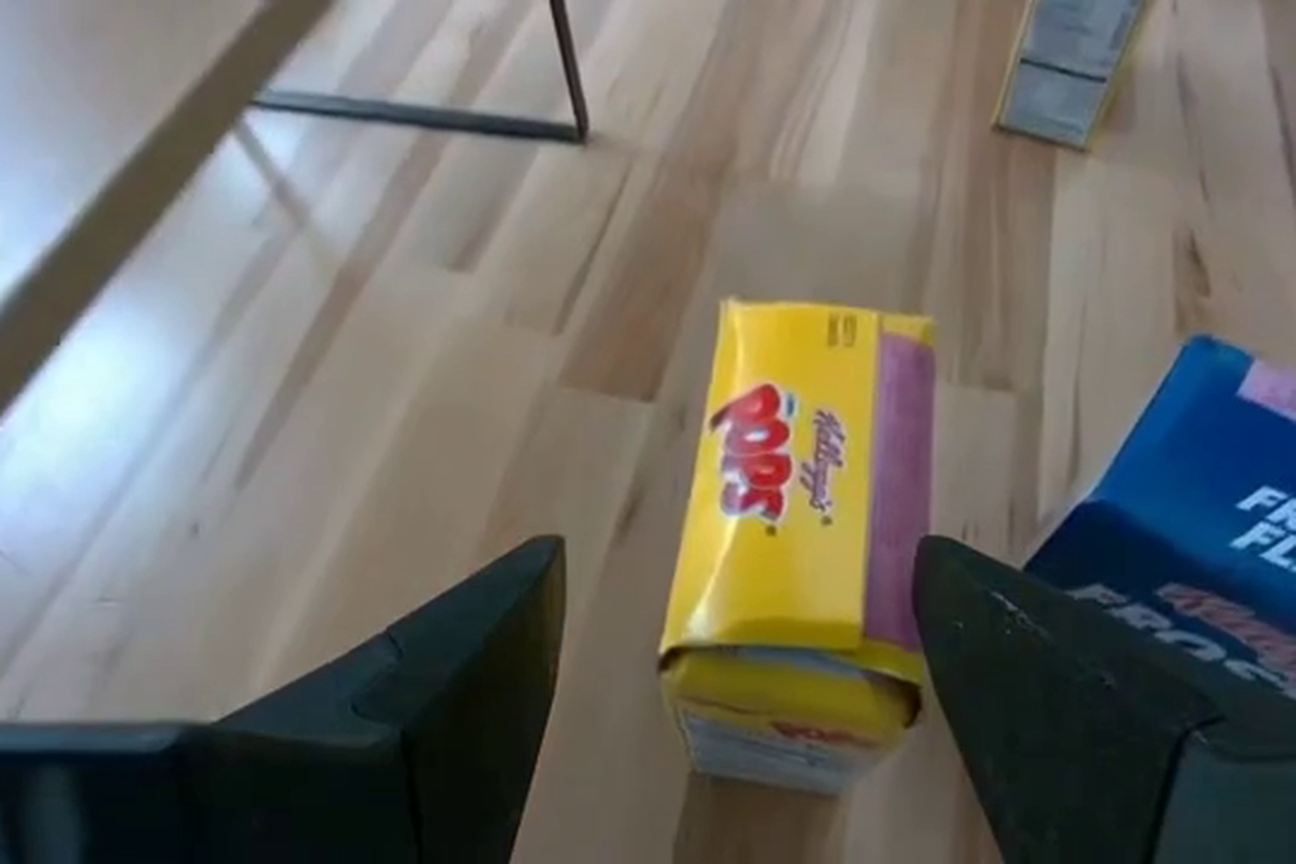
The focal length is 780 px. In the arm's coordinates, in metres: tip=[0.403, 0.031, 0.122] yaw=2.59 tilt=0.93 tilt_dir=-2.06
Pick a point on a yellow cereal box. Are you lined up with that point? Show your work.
Yellow cereal box: at (800, 529)
Going straight down, the gripper lands at: (752, 589)
Error right in the image ≈ 0.007 m
Error up in the image ≈ 0.009 m
Image right, in the arm's axes = (cos(yaw), sin(yaw)) = (cos(2.59), sin(2.59)) = (-0.852, 0.524)
Image up, in the arm's axes = (-sin(yaw), cos(yaw)) = (-0.524, -0.852)
Move = error right · image right + error up · image up = 0.007 · (-0.852, 0.524) + 0.009 · (-0.524, -0.852) = (-0.011, -0.004) m
New position = tip + move = (0.403, 0.031) + (-0.011, -0.004) = (0.392, 0.027) m
Length of the move = √((-0.011)² + (-0.004)²) = 0.012 m
Lined up (within 0.02 m)? 0.012 < 0.02, so yes
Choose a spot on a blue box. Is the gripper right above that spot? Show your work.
Blue box: at (1251, 577)
Going straight down, the gripper lands at: (752, 589)
Error right in the image ≈ 0.073 m
Error up in the image ≈ 0.002 m
Image right, in the arm's axes = (cos(yaw), sin(yaw)) = (cos(2.59), sin(2.59)) = (-0.852, 0.524)
Image up, in the arm's axes = (-sin(yaw), cos(yaw)) = (-0.524, -0.852)
Move = error right · image right + error up · image up = 0.073 · (-0.852, 0.524) + 0.002 · (-0.524, -0.852) = (-0.063, 0.037) m
New position = tip + move = (0.403, 0.031) + (-0.063, 0.037) = (0.340, 0.068) m
Length of the move = √((-0.063)² + 0.037²) = 0.073 m
Lined up (within 0.02 m)? 0.073 ≥ 0.02, so no
